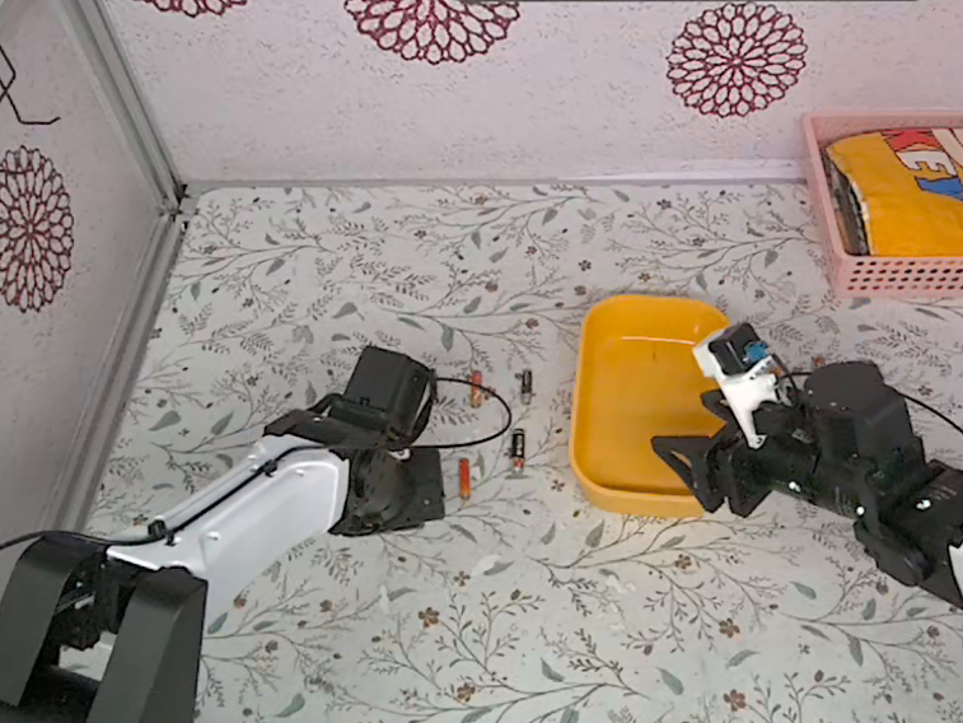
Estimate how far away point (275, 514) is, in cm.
56.8
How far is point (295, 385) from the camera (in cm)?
105.1
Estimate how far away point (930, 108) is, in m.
1.208
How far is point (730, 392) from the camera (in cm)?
74.2
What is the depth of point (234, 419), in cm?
102.3
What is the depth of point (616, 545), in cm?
93.4
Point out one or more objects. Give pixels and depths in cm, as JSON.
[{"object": "pink perforated plastic basket", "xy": [915, 205], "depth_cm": 108.7}]
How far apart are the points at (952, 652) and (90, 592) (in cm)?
72.5
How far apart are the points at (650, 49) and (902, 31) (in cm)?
30.0
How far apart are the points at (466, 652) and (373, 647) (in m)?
0.086
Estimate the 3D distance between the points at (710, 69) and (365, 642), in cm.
75.7
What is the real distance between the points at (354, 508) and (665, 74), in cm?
70.6
